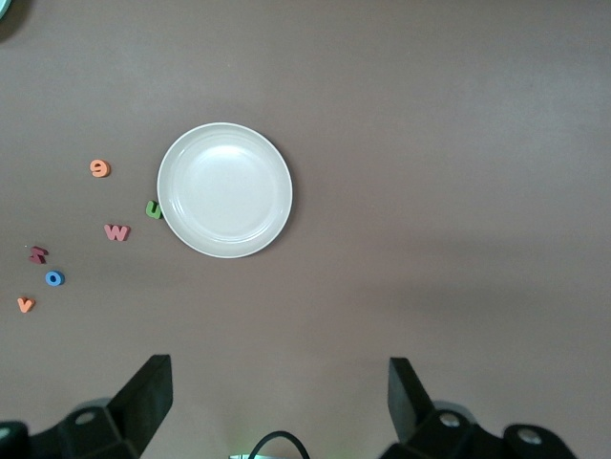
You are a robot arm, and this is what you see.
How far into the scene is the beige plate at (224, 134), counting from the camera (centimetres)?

53.6 centimetres.

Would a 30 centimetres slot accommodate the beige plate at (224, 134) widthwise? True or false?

True.

